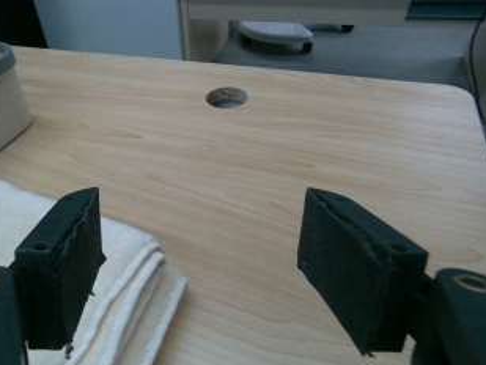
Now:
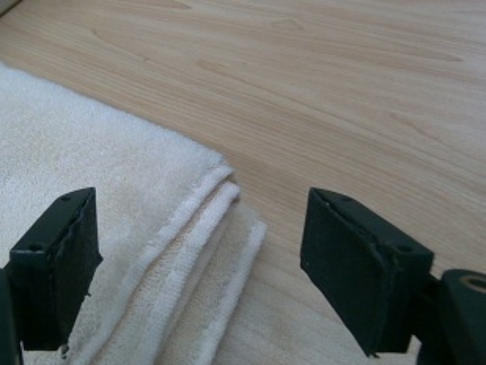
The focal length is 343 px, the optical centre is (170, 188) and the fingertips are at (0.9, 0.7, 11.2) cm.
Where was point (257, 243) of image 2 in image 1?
[180, 290]
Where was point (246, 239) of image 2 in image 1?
[173, 288]
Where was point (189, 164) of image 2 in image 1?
[133, 242]
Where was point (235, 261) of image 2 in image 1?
[166, 302]
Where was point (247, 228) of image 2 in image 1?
[174, 281]
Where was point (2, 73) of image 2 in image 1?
[17, 194]
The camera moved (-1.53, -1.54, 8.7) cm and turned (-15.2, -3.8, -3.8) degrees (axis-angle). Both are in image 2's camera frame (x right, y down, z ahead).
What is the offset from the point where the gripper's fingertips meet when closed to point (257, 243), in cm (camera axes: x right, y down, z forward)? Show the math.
Same point in image 1: (180, 290)
Lens distortion: small
Corrected for the turn = (180, 290) rotated by (15.2, 3.8, 3.8) degrees = (198, 198)
Shift in x = 198 - 257 = -59 px
Pixels from centre = 198 - 170 = 28 px
Depth = (focal length × move right - pixels from centre × move ahead) / shift = (343 × (-1.53) - 28 × 8.7) / (-59) = (-524.79 - 243.6) / (-59) = -768.39 / (-59) = 13.0 cm
Right of the camera = (x - centre x) × depth / focal length = (257 - 170) × 13.0 / 343 = 3.3 cm
Down from the camera = (y - centre y) × depth / focal length = (243 - 188) × 13.0 / 343 = 2.1 cm
Offset = (right, down, depth) - fingertips = (3.3, 2.1, 13.0) - (0.9, 0.7, 11.2) = (2.4, 1.4, 1.8) cm
Between the fingers? no
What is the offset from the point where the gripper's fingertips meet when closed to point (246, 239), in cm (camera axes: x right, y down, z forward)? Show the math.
Same point in image 1: (173, 288)
Lens distortion: small
Corrected for the turn = (173, 288) rotated by (15.2, 3.8, 3.8) degrees = (192, 195)
Shift in x = 192 - 246 = -54 px
Pixels from centre = 192 - 170 = 22 px
Depth = (focal length × move right - pixels from centre × move ahead) / shift = (343 × (-1.53) - 22 × 8.7) / (-54) = (-524.79 - 191.4) / (-54) = -716.19 / (-54) = 13.3 cm
Right of the camera = (x - centre x) × depth / focal length = (246 - 170) × 13.3 / 343 = 2.9 cm
Down from the camera = (y - centre y) × depth / focal length = (239 - 188) × 13.3 / 343 = 2.0 cm
Offset = (right, down, depth) - fingertips = (2.9, 2.0, 13.3) - (0.9, 0.7, 11.2) = (2.0, 1.3, 2.1) cm
Between the fingers? no
